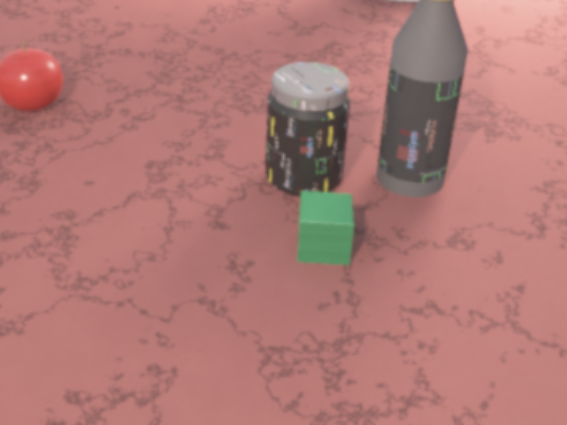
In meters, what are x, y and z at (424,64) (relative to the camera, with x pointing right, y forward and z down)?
(0.109, 0.607, -0.114)

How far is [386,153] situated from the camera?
67.2 centimetres

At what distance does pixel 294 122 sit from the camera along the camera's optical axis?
24.61 inches

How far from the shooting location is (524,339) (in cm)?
55.1

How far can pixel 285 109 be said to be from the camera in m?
0.63

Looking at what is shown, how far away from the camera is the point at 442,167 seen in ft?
2.21

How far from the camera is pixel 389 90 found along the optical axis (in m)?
0.64

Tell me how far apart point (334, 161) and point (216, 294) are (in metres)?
0.16

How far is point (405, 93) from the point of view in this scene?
0.63m

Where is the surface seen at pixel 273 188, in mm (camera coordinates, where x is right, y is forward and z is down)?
(-8, 681, -22)

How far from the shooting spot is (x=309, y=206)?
1.955ft

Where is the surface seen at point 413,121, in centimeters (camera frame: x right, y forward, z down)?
(10.5, 63.7, -7.4)

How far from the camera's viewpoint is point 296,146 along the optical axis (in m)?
0.64
